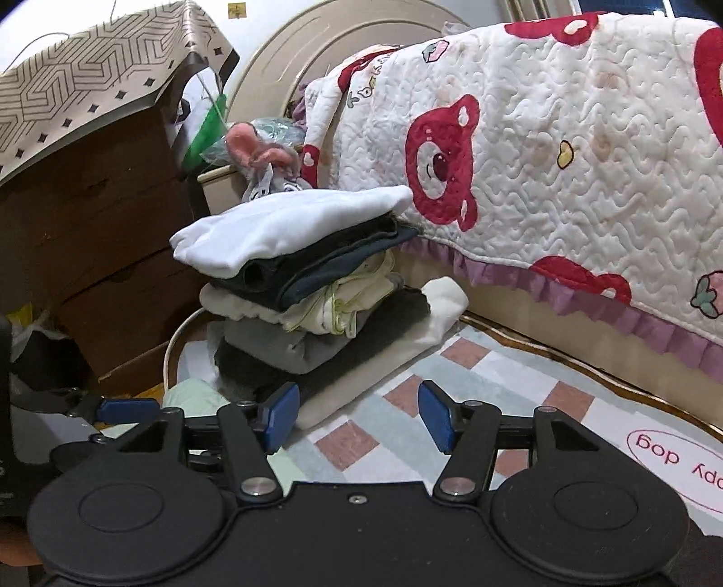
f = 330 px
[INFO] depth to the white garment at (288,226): 14.9 in
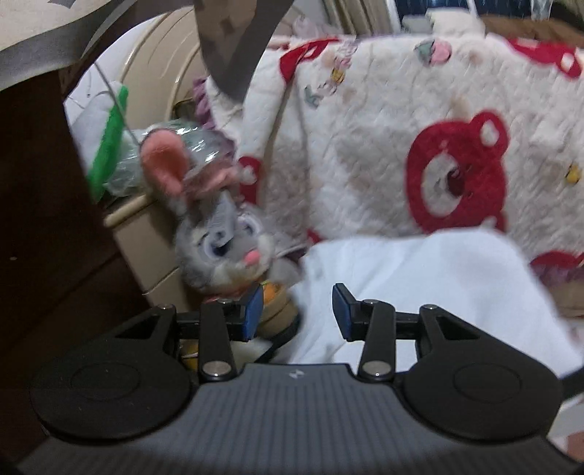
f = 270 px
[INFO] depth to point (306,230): 22.7 in
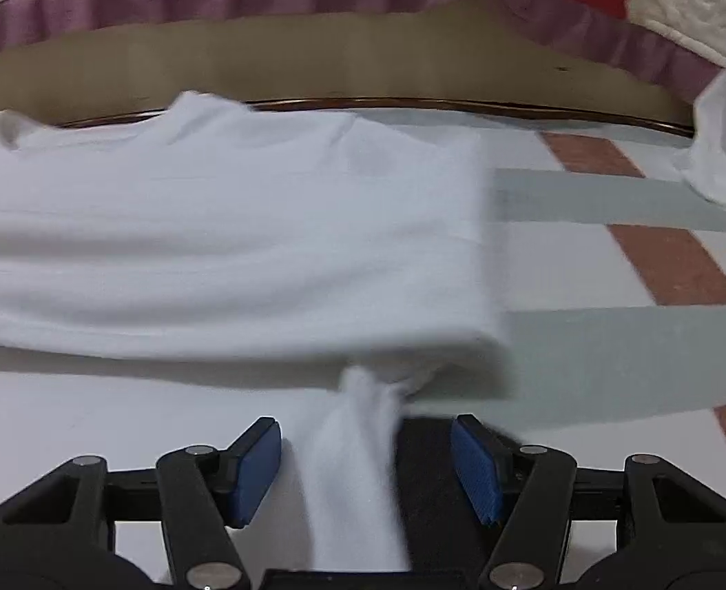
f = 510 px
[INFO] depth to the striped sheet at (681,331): 8.9 in
